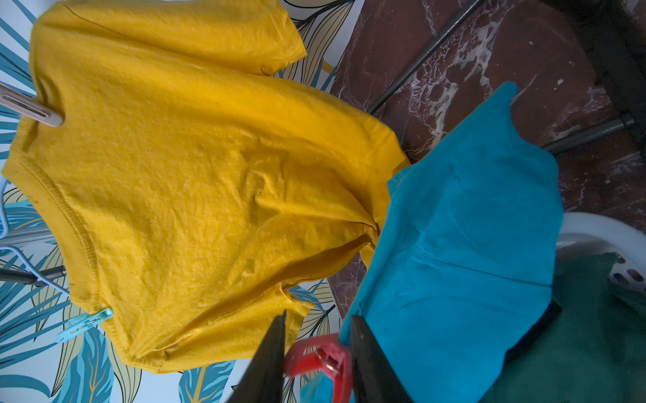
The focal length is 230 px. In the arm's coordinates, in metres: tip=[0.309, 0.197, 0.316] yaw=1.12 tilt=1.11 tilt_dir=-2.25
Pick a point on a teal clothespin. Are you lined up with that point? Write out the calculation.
Teal clothespin: at (86, 321)
Going straight down, the gripper lands at: (590, 217)
Gap right in the picture ≈ -0.262 m
Gap up in the picture ≈ -0.136 m
Picture right, in the arm's axes = (cos(yaw), sin(yaw)) = (cos(1.12), sin(1.12)) = (0.436, 0.900)
Picture up, in the arm's axes = (-sin(yaw), cos(yaw)) = (-0.900, 0.436)
Move = gap right * picture right + gap up * picture up = -0.262 * (0.436, 0.900) + (-0.136) * (-0.900, 0.436) = (0.008, -0.295) m
Target = tip + move = (0.309, 0.197) + (0.008, -0.295) = (0.317, -0.098) m
Length of the move = sqrt(0.008^2 + (-0.295)^2) = 0.295 m
Lined up (within 0.02 m)? 0.295 >= 0.02, so no
